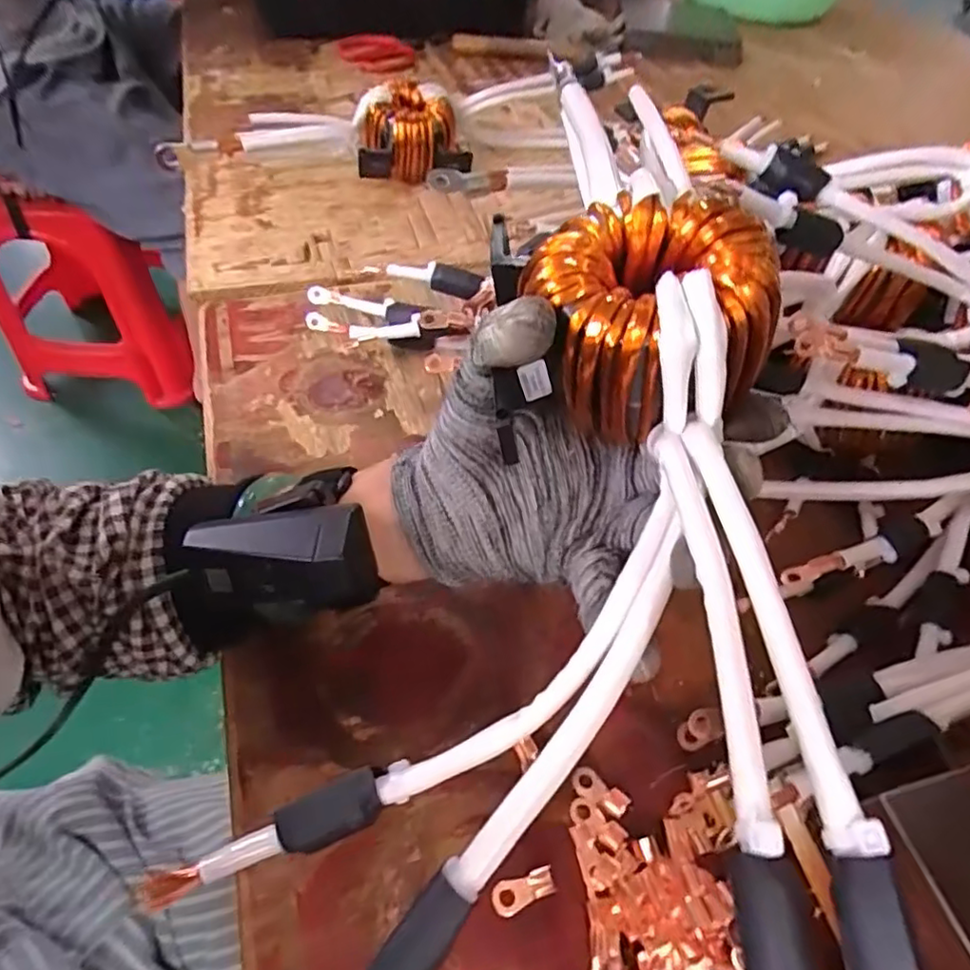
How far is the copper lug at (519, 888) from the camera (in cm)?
24.9
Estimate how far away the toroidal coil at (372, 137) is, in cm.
56.2
